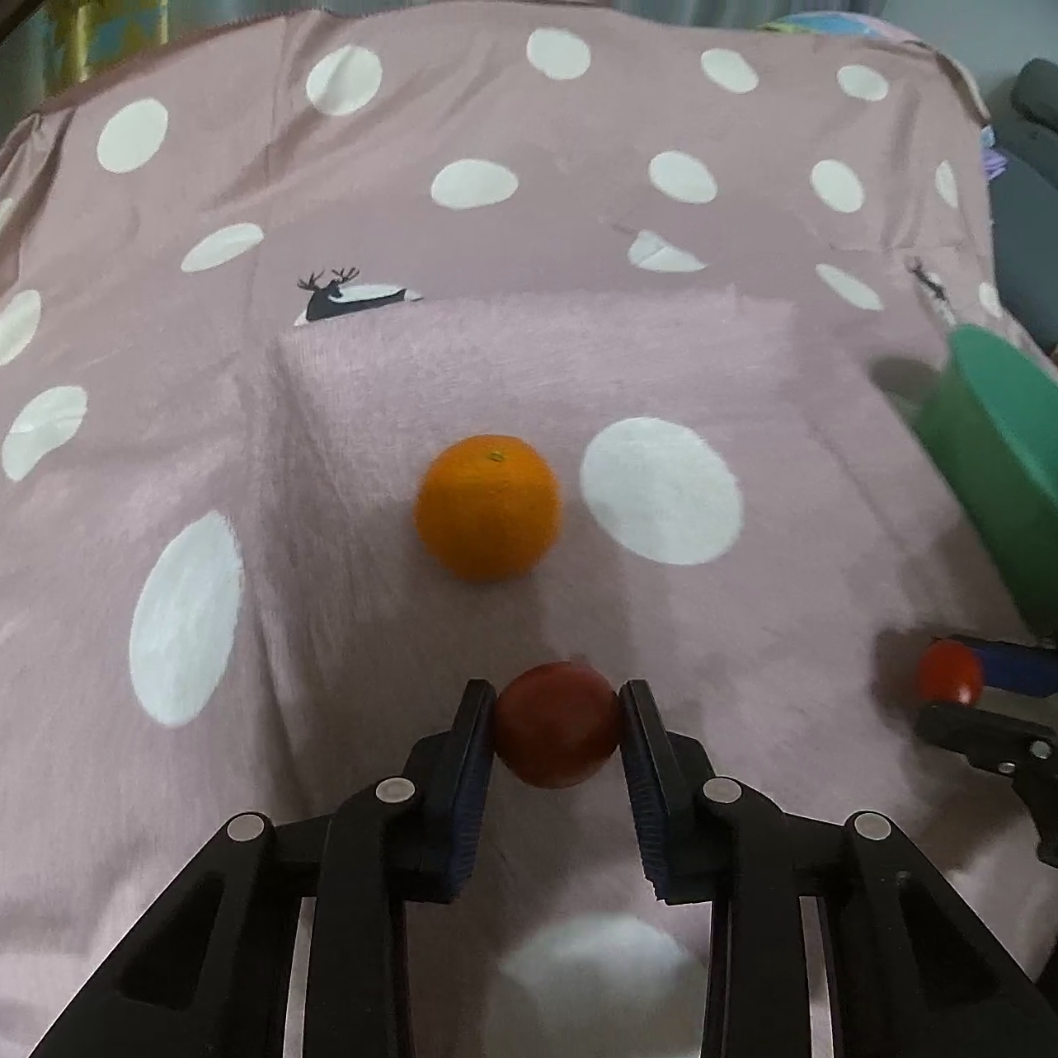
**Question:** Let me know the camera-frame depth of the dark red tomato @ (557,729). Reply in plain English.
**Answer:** Measured from the camera, the dark red tomato @ (557,729) is 4.1 inches away.

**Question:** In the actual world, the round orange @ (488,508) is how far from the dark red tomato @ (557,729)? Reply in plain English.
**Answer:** A straight line from the round orange @ (488,508) to the dark red tomato @ (557,729) would be 2.7 inches long.

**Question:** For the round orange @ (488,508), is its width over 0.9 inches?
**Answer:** yes

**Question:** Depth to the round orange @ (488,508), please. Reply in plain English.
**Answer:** The camera is separated from the round orange @ (488,508) by 5.7 inches.

